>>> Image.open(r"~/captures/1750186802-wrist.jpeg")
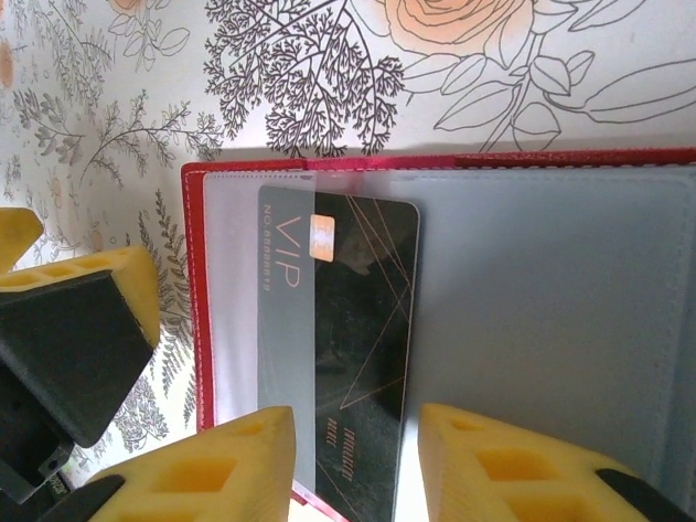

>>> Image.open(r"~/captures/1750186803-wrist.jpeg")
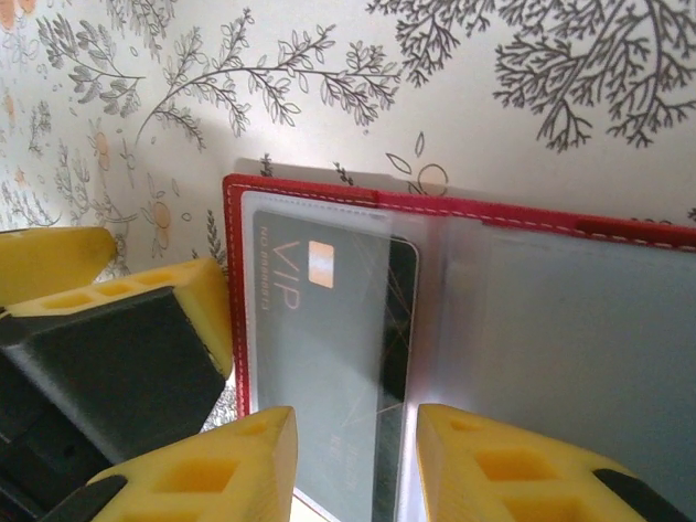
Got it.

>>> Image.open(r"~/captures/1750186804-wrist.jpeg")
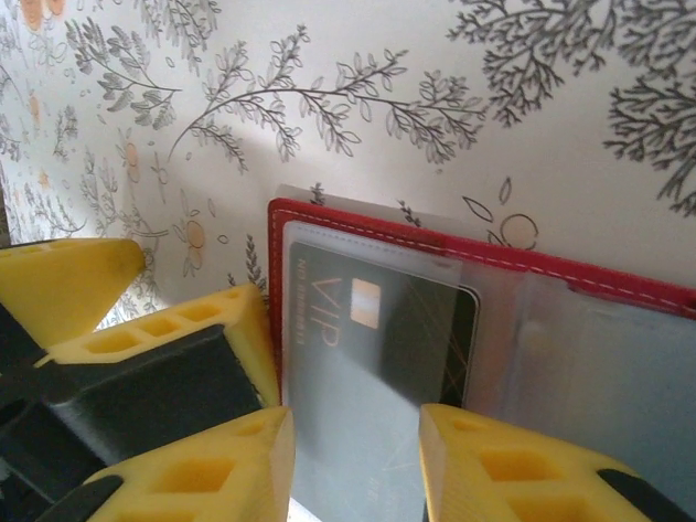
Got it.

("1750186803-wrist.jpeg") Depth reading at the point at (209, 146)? 5.7 in
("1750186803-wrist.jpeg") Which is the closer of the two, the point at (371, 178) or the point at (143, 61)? The point at (371, 178)
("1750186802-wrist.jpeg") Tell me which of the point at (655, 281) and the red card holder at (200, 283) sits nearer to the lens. The point at (655, 281)
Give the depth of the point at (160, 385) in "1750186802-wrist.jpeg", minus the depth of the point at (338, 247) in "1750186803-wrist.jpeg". 3.5 in
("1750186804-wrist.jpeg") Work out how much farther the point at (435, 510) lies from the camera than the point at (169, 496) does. 0.9 in
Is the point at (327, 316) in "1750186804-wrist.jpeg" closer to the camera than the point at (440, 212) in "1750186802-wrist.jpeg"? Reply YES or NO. NO
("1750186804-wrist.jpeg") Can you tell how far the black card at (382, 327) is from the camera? 4.2 in
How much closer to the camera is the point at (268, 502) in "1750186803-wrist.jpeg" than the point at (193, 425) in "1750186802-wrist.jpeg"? 4.6 in
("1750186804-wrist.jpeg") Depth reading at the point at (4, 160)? 13.9 in
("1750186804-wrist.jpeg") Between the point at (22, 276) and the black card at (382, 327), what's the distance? 6.1 in
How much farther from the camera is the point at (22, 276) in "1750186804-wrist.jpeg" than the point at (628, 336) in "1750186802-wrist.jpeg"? 3.9 in
